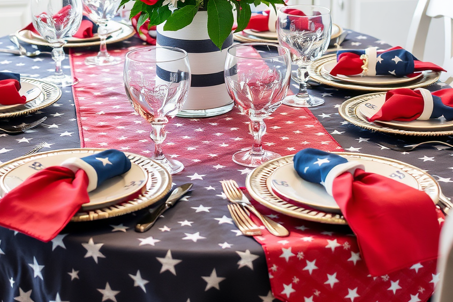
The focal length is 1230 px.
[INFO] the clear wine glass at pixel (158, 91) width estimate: 0.11 m.
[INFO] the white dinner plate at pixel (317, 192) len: 0.24 m.
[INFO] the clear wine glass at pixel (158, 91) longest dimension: 0.22 m.
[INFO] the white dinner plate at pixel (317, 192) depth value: 2.07 m.
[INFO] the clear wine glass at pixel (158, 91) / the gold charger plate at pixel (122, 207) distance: 0.24 m.
